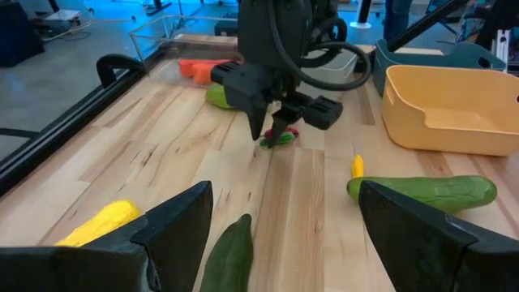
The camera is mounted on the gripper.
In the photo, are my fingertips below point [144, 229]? No.
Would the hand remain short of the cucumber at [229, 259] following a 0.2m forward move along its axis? no
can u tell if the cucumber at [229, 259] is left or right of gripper Pretty sure it's left.
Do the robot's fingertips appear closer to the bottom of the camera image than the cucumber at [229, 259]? No.
